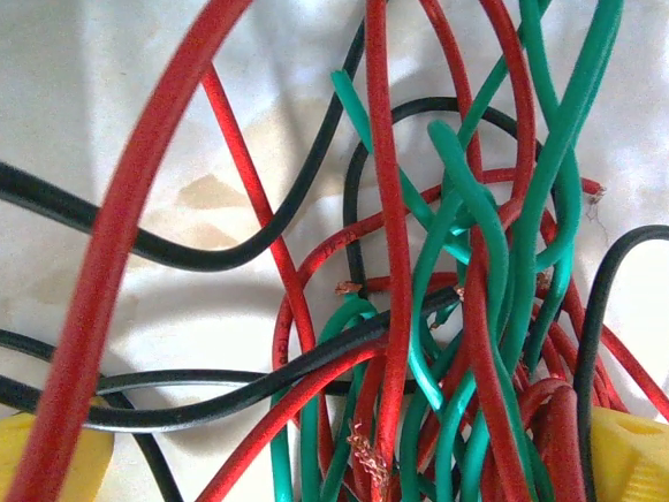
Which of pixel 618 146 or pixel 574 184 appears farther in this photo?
pixel 618 146

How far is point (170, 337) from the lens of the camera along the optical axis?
0.319 ft

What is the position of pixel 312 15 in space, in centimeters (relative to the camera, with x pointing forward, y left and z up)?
(10.6, 0.5, 5.5)

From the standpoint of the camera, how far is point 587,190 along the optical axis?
0.372 ft

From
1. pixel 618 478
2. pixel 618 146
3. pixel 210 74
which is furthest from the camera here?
pixel 618 146

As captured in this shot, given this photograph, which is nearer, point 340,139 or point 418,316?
point 418,316

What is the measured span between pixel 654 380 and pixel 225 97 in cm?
12.9

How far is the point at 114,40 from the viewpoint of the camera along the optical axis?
9.8cm

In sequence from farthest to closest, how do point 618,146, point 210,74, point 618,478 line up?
point 618,146, point 210,74, point 618,478

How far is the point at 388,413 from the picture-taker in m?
0.080

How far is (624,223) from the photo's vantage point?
0.119 metres

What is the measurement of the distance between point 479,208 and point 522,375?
40 mm

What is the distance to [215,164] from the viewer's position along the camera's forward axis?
3.95 inches

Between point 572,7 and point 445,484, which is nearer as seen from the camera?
point 445,484

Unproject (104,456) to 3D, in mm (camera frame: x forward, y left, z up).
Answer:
(91, 48, -43)

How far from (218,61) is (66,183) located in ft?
0.139

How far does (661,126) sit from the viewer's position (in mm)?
122

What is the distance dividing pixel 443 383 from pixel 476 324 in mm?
21

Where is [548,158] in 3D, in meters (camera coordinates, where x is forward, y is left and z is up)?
(0.078, -0.037, 0.016)

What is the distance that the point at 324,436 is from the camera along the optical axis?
0.096 m

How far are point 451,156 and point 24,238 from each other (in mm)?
87

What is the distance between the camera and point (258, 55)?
0.338 ft

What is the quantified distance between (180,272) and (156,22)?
0.055 metres
